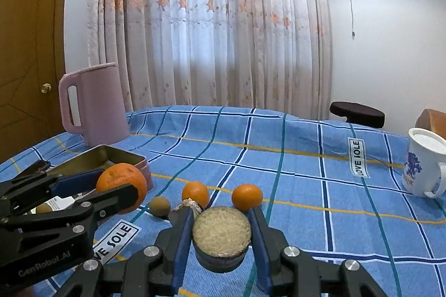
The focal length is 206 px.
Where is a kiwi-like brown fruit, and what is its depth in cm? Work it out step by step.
Location: (160, 205)
Opposite edges: (156, 217), (163, 196)
Apparent size = sqrt((163 - 156)**2 + (217 - 196)**2) = 22 px
True size ~ 2.7 cm
Distance from the camera = focal length * true size / apparent size = 206 * 2.7 / 22 = 25.3 cm
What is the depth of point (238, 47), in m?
1.336
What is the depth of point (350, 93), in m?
2.010
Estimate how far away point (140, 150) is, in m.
0.435
